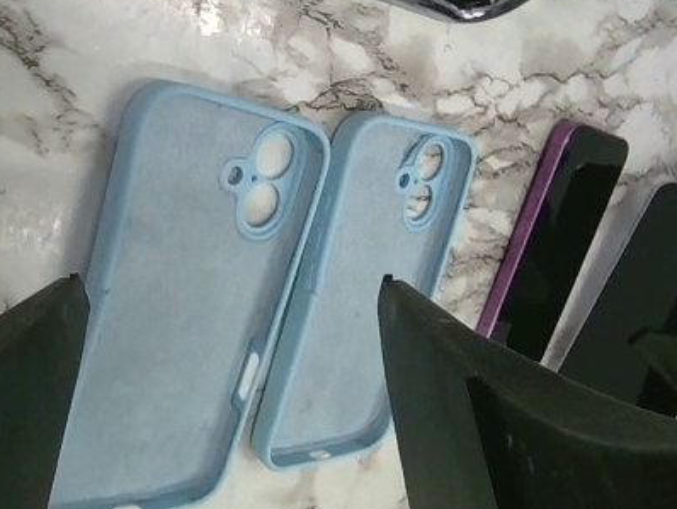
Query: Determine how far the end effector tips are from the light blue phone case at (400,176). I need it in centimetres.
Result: I'd put it at 13.9cm.
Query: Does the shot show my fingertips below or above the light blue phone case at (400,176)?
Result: The fingertips appear below the light blue phone case at (400,176) in the shot.
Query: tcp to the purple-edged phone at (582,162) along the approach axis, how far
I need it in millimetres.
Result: About 156mm, forward only.
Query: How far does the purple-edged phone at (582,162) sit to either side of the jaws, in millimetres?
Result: Roughly 172mm right for the purple-edged phone at (582,162).
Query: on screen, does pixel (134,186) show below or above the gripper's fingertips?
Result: In the image, pixel (134,186) is above the gripper's fingertips.
